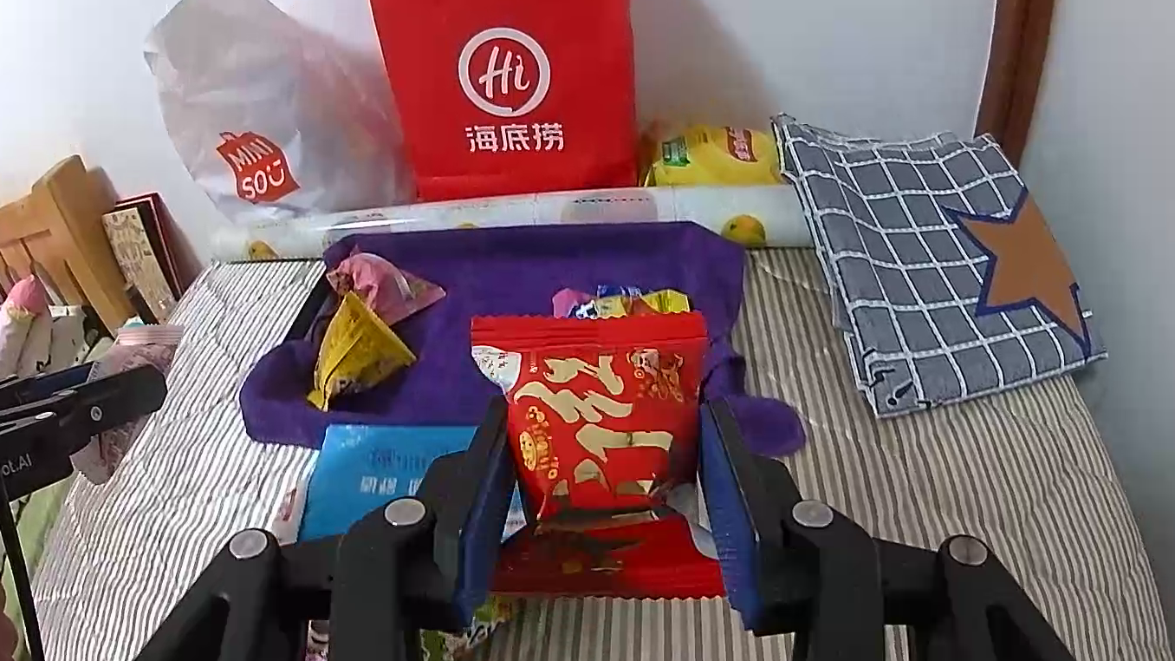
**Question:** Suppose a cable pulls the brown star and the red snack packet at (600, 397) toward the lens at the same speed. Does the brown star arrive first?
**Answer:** No.

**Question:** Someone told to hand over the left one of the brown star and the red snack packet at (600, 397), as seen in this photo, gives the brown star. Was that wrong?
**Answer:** Yes.

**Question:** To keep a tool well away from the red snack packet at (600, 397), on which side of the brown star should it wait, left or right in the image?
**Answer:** Right.

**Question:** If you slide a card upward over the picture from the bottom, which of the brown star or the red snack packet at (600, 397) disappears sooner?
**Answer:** The red snack packet.

